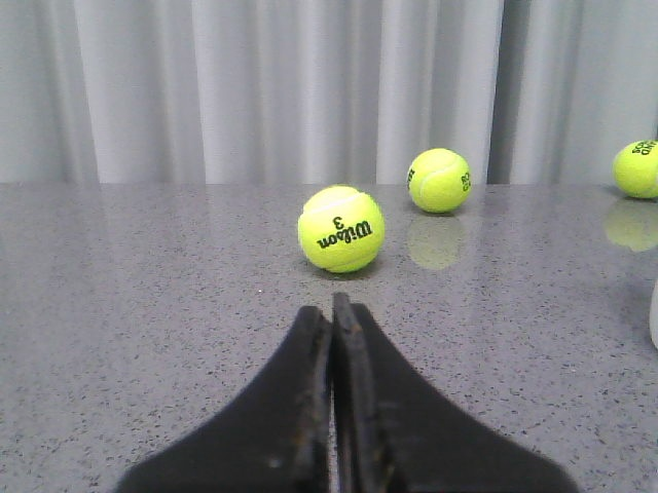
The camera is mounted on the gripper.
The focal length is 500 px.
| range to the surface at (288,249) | 456 mm |
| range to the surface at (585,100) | 654 mm |
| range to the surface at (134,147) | 680 mm |
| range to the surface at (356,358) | 92 mm |
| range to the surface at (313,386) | 82 mm |
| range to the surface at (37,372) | 284 mm |
